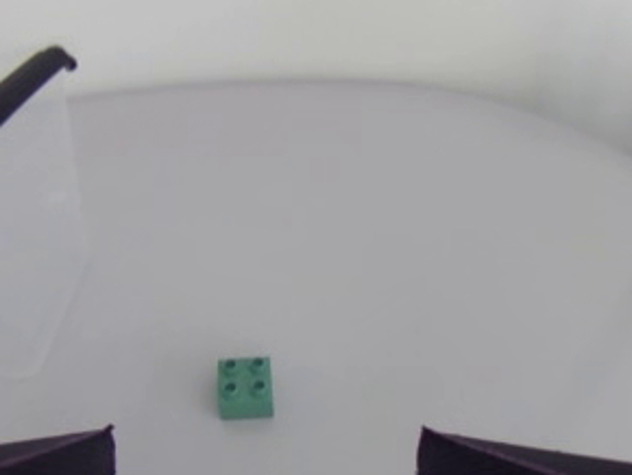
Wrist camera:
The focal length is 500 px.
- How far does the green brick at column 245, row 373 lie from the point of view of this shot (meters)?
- That's 0.288 meters.
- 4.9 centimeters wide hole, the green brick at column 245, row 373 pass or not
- yes
